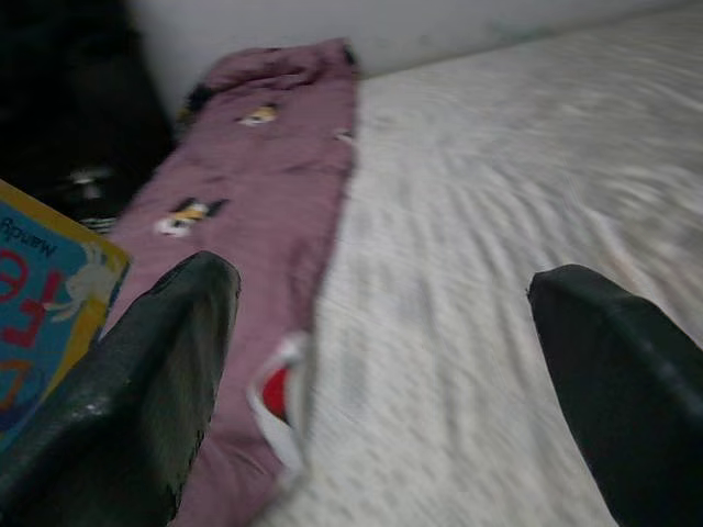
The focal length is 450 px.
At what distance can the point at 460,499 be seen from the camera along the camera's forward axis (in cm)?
32.1

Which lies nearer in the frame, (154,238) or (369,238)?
(369,238)

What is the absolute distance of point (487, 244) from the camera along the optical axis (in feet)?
1.796

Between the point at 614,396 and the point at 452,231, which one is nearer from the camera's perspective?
the point at 614,396

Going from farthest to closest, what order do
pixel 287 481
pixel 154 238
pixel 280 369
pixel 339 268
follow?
pixel 154 238, pixel 339 268, pixel 280 369, pixel 287 481

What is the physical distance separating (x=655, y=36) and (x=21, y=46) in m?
1.345

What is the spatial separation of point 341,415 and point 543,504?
0.172m

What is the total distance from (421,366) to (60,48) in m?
0.988

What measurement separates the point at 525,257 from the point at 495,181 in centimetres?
18.7

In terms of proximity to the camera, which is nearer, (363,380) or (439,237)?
(363,380)

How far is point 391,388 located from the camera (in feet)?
1.352

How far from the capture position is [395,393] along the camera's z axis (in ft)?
1.334

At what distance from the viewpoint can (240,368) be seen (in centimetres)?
43.0

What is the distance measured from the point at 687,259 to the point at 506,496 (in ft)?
1.032

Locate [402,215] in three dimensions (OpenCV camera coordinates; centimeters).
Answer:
(7.6, -6.3, 64.6)

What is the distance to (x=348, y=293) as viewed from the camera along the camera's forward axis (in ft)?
1.755

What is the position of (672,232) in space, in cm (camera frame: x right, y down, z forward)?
(35.2, -3.0, 48.7)

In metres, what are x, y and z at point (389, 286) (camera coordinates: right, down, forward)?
(0.047, 0.031, 0.528)

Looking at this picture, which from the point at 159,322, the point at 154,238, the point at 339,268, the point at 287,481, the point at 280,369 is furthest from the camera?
the point at 154,238

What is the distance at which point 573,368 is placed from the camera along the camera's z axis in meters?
0.085

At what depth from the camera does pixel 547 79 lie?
94.8cm

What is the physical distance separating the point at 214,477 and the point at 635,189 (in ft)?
1.882

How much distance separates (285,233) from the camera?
62.3 cm
